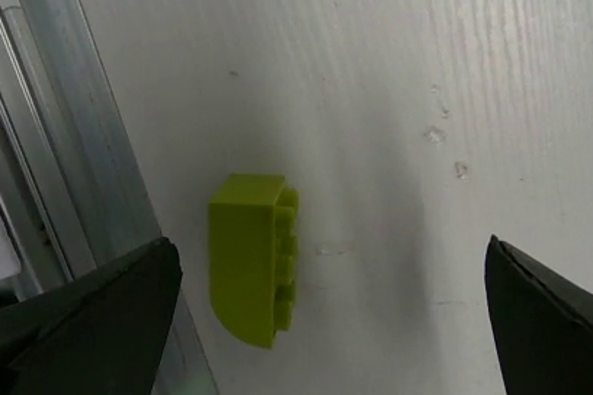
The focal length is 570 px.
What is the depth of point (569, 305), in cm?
9.9
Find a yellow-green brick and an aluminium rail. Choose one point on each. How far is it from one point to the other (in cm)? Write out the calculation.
Yellow-green brick: at (253, 260), depth ≈ 16.8 cm
Aluminium rail: at (21, 122), depth ≈ 18.7 cm
Gap across the image ≈ 9.2 cm
Depth gap = 18.7 - 16.8 = 1.9 cm
Distance = √(gap across the image² + depth gap²) = √(9.2² + 1.9²) = 9.4 cm
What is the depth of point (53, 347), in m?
0.09
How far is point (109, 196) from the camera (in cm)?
19.6
